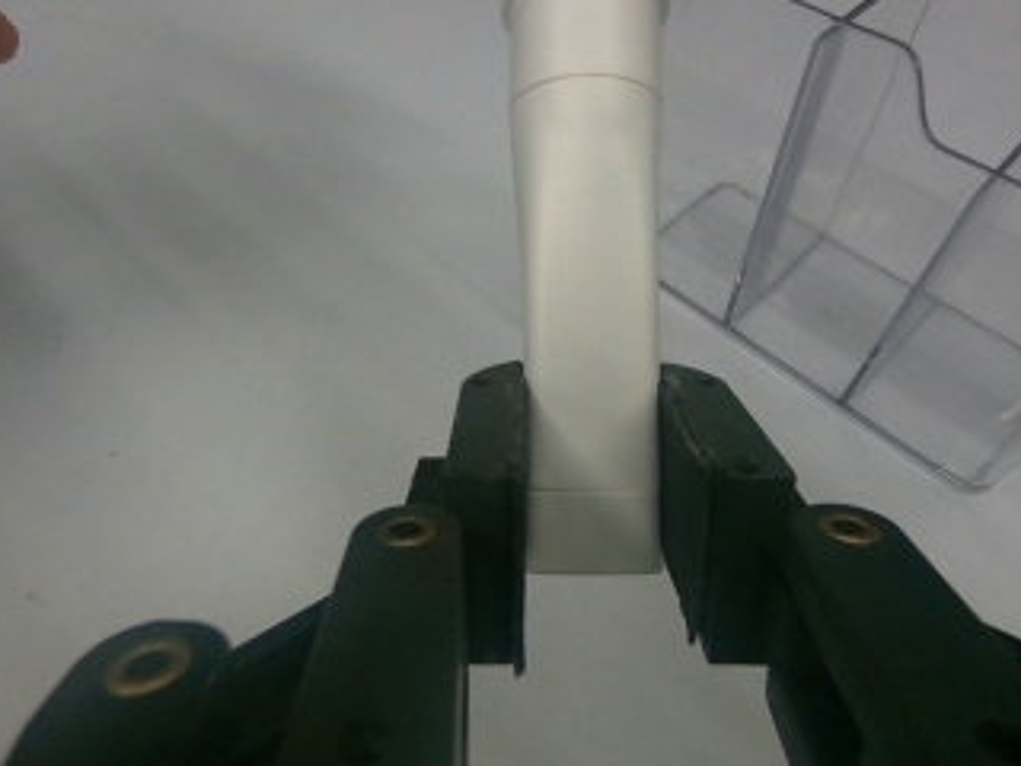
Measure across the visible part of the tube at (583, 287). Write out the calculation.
Physical span ≈ 1.7 cm
Endpoints: (524, 287), (655, 287)
Span in the image = 655 - 524 = 131 px
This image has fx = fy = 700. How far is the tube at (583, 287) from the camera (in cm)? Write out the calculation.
Distance = focal length · physical span / span in the image = 700 · 1.7 / 131 = 9.1 cm
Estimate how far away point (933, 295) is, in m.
0.156
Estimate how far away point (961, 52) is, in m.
0.299
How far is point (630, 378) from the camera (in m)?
0.091
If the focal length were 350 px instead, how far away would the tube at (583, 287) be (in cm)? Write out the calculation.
Distance = focal length · physical span / span in the image = 350 · 1.7 / 131 = 4.5 cm
